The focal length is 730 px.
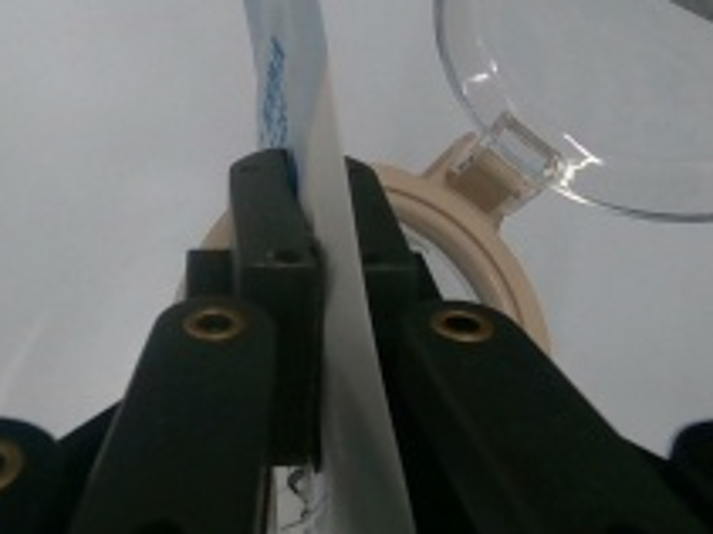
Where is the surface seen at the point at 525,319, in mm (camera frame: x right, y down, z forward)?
(36, 11, 167)

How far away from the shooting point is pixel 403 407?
0.254 feet

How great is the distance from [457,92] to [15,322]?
0.483 feet

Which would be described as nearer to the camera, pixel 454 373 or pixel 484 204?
pixel 454 373

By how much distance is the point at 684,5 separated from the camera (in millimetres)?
140

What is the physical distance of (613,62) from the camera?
0.15m

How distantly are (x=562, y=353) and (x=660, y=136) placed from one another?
0.14m

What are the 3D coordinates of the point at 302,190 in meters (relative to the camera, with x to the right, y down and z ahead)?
(-0.008, -0.011, 0.103)

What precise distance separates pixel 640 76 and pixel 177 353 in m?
0.11

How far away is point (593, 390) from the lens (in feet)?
0.93

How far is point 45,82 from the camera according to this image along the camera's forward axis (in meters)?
0.24

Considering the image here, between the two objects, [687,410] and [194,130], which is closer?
[194,130]

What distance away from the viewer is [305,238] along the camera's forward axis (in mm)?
93

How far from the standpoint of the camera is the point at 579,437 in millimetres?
66

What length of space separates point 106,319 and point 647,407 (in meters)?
0.20

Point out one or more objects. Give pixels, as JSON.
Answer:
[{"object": "clear hinged lid", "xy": [697, 11]}]

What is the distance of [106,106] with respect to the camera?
0.24 m

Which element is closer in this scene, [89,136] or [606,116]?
[606,116]
